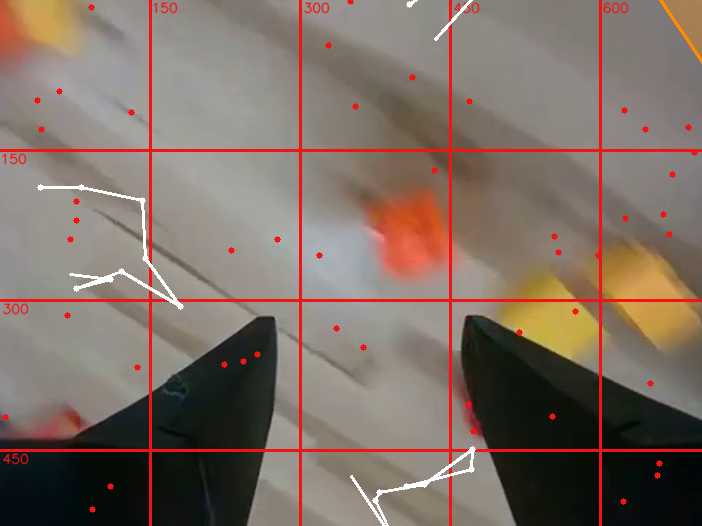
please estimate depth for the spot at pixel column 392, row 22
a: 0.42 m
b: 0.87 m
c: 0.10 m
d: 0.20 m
d: 0.20 m
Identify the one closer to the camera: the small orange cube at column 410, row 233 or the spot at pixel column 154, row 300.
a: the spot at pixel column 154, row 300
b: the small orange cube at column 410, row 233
b: the small orange cube at column 410, row 233
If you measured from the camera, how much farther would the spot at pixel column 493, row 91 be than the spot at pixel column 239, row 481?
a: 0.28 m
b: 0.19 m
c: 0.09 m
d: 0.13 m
d: 0.13 m
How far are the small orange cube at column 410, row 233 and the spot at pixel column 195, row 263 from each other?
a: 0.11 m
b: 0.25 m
a: 0.11 m
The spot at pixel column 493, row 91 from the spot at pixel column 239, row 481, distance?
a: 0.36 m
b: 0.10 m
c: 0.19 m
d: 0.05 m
c: 0.19 m
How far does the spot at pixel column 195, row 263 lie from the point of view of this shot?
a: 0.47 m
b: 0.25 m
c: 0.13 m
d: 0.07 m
b: 0.25 m
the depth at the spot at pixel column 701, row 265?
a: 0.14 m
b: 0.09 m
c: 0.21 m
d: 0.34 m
c: 0.21 m
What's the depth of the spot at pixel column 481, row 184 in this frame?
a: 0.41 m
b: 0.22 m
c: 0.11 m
b: 0.22 m
